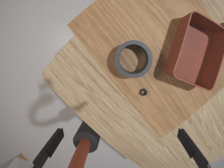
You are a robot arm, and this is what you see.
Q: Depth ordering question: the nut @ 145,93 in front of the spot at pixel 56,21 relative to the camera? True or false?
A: true
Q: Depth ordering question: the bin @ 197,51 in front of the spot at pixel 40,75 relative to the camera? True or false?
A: true
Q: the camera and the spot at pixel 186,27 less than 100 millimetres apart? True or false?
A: false
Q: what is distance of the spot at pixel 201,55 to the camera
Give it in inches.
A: Approximately 14.4 inches.
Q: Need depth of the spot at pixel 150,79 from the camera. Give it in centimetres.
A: Looks like 39.7 centimetres.
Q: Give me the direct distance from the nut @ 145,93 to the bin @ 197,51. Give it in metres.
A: I'd say 0.215 metres.
